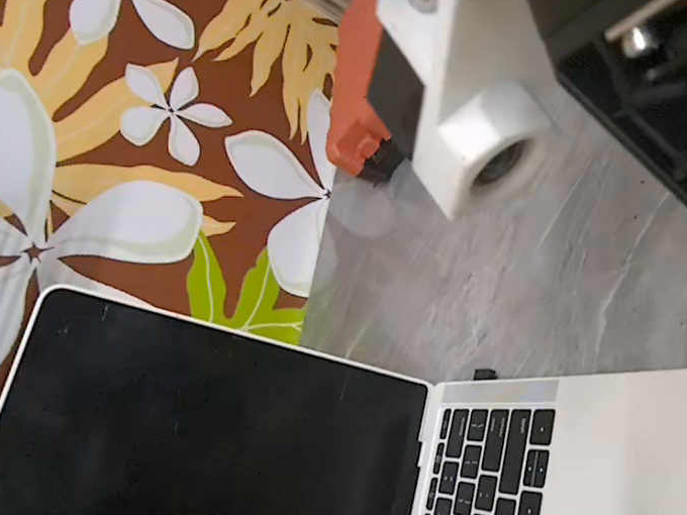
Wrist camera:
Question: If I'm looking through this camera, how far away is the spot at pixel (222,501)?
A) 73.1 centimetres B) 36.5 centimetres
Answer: B) 36.5 centimetres

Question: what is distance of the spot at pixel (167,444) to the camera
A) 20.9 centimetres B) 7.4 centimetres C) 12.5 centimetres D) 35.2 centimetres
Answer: D) 35.2 centimetres

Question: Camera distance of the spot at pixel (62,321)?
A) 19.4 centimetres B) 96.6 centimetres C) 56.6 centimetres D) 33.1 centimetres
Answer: D) 33.1 centimetres

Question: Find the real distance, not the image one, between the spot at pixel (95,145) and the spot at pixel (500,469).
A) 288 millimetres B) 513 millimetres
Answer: B) 513 millimetres

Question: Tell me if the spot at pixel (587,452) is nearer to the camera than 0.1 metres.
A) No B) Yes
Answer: A) No

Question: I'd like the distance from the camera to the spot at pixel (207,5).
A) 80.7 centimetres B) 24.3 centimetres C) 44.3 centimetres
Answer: A) 80.7 centimetres

